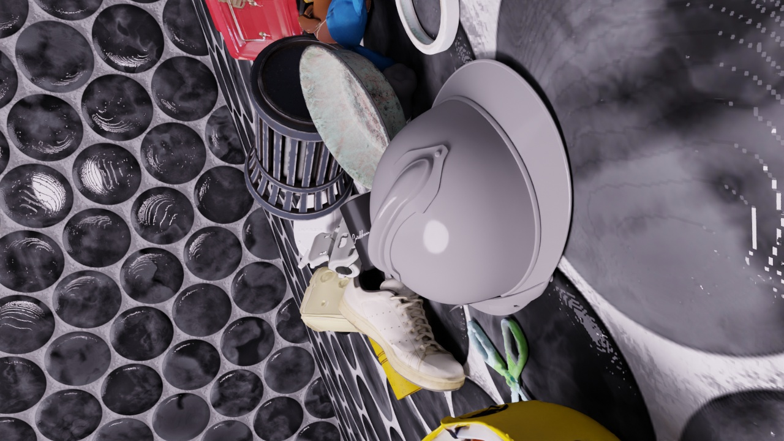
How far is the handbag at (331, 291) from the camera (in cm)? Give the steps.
Opposite edges: (310, 278), (382, 278)
Actual span across the view ≈ 12.2 cm
Span in pixels = 382 - 310 = 72 px
Focal length ≈ 560 px
Depth = focal length * actual span / span in pixels = 560 * 12.2 / 72 = 94.9 cm
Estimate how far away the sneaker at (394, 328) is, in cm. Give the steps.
Opposite edges: (353, 278), (458, 389)
Actual span across the view ≈ 21.1 cm
Span in pixels = sqrt((458 - 353)^2 + (389 - 278)^2) = 153 px
Depth = focal length * actual span / span in pixels = 560 * 21.1 / 153 = 77.2 cm
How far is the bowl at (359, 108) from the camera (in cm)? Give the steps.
Opposite edges: (305, 48), (383, 154)
Actual span across the view ≈ 13.2 cm
Span in pixels = sqrt((383 - 305)^2 + (154 - 48)^2) = 132 px
Depth = focal length * actual span / span in pixels = 560 * 13.2 / 132 = 56.0 cm
